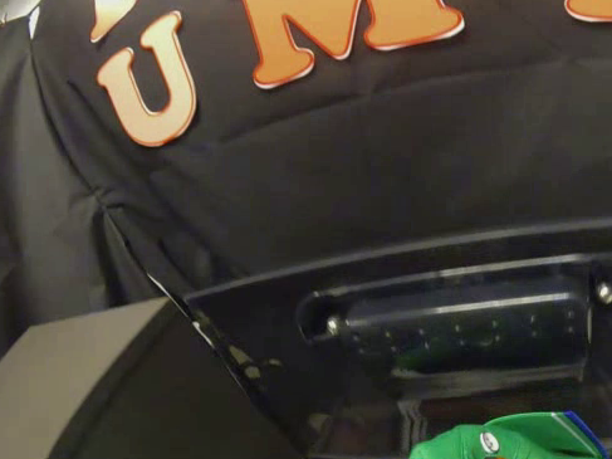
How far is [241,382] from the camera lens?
32.9 cm

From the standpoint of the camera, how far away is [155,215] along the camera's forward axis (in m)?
1.072

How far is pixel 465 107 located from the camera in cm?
61.9

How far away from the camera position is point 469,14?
54.1cm

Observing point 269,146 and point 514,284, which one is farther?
point 269,146

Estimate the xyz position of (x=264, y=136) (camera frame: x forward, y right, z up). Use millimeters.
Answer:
(808, -96, 214)

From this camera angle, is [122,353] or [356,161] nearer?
[122,353]

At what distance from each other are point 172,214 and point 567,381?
1007 millimetres

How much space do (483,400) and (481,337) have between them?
0.242 feet

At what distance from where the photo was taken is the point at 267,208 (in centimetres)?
88.9

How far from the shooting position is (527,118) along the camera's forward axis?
578 mm

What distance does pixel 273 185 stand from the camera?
0.856 metres

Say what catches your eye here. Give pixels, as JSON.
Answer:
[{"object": "green garment", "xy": [527, 457]}]

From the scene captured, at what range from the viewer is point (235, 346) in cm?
30.6

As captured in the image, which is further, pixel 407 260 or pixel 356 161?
pixel 356 161

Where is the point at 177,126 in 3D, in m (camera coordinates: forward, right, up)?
(0.874, -0.315, 0.272)

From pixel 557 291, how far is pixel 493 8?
0.592 metres

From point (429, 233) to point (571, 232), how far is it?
0.593m
